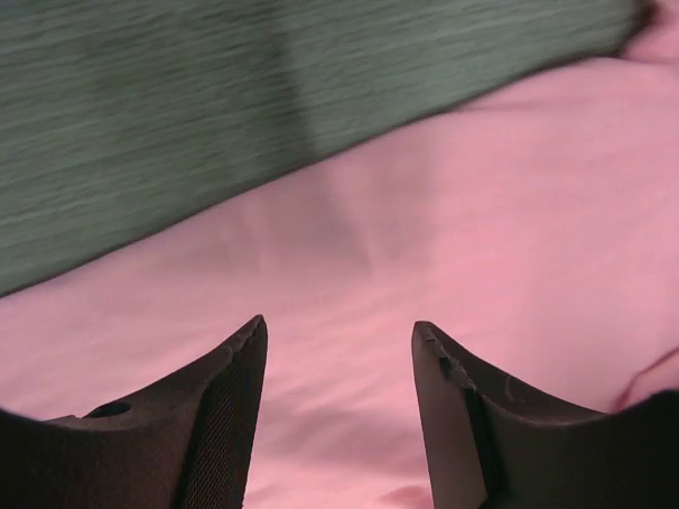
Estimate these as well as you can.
### Which way should the end effector shift to line up with the pink cloth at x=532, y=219, left or right?
[a] right
[b] left
a

### How much farther forward along the gripper's axis is the pink cloth than the fingertips?
[a] 4.7cm
[b] 14.4cm
[c] 8.2cm
[d] 25.1cm
a

